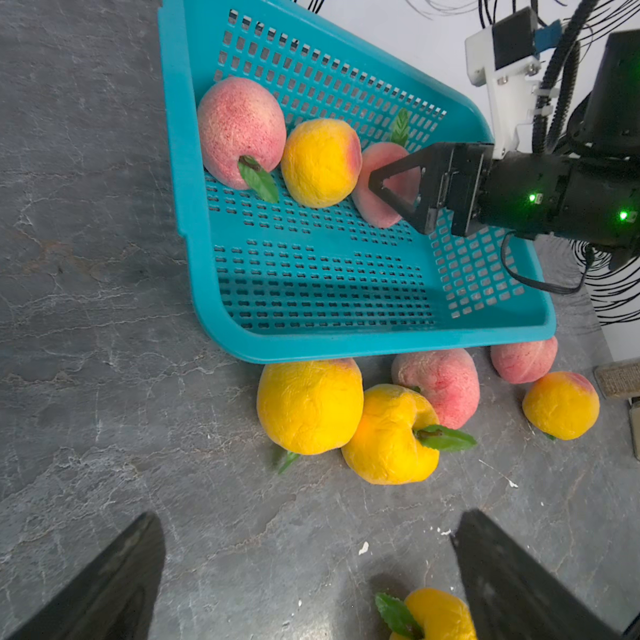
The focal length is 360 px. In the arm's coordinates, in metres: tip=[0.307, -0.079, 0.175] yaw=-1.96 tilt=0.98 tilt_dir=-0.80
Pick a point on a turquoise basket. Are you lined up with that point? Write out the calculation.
Turquoise basket: pixel (310, 285)
Going straight down, the gripper lands at: (172, 502)
Gap right in the picture ≈ 0.099 m
Gap up in the picture ≈ 0.172 m
Picture right, in the arm's axes = (cos(yaw), sin(yaw)) = (cos(-1.96), sin(-1.96)) = (-0.379, -0.925)
Picture up, in the arm's axes = (-sin(yaw), cos(yaw)) = (0.925, -0.379)
Move = gap right × picture right + gap up × picture up = 0.099 × (-0.379, -0.925) + 0.172 × (0.925, -0.379) = (0.122, -0.157) m
Target = tip + move = (0.307, -0.079) + (0.122, -0.157) = (0.429, -0.236) m
Distance to move = √(0.122² + (-0.157)²) = 0.199 m
Lined up (within 0.02 m)? 0.199 ≥ 0.02, so no
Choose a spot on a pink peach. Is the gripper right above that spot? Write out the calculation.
Pink peach: pixel (243, 127)
Going straight down, the gripper lands at: (172, 502)
Gap right in the picture ≈ 0.001 m
Gap up in the picture ≈ 0.236 m
Picture right, in the arm's axes = (cos(yaw), sin(yaw)) = (cos(-1.96), sin(-1.96)) = (-0.379, -0.925)
Picture up, in the arm's axes = (-sin(yaw), cos(yaw)) = (0.925, -0.379)
Move = gap right × picture right + gap up × picture up = 0.001 × (-0.379, -0.925) + 0.236 × (0.925, -0.379) = (0.218, -0.090) m
Target = tip + move = (0.307, -0.079) + (0.218, -0.090) = (0.525, -0.169) m
Distance to move = √(0.218² + (-0.090)²) = 0.236 m
Lined up (within 0.02 m)? 0.236 ≥ 0.02, so no
